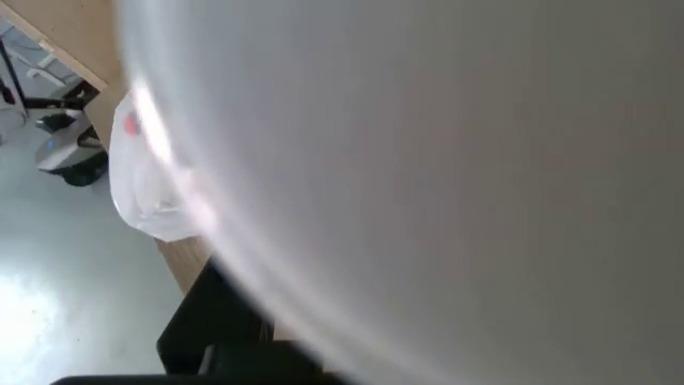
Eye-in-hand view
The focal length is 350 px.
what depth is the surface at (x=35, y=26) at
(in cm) 59.0 cm.
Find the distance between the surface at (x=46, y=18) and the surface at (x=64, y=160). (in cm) 120.2 cm.
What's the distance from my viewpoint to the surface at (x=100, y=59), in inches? 26.0 in.
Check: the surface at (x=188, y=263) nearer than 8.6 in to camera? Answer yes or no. No.
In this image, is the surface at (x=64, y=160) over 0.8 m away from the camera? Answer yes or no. Yes.
